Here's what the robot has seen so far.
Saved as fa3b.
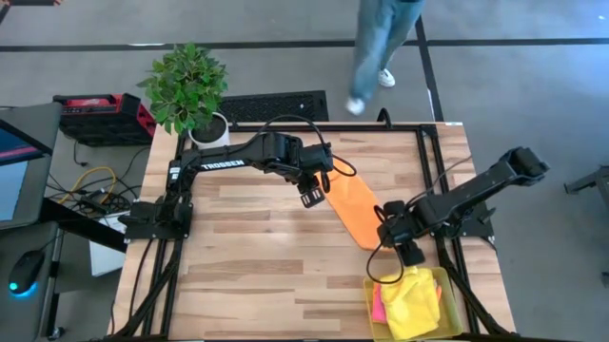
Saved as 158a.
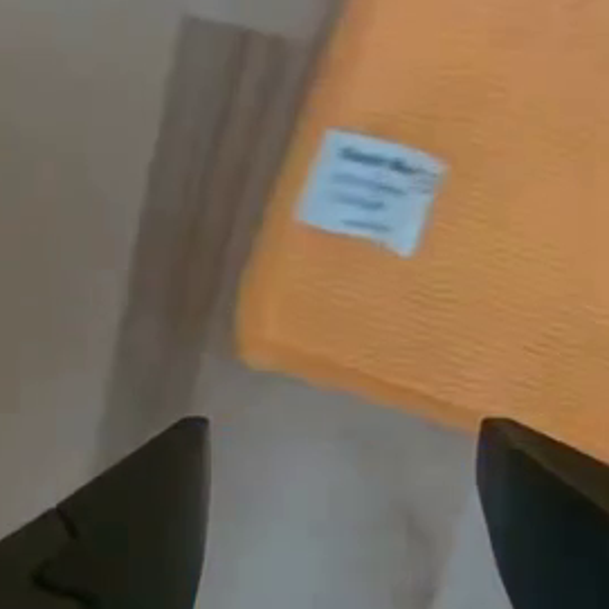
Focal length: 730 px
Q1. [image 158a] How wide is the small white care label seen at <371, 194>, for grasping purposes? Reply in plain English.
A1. Roughly 2.7 cm.

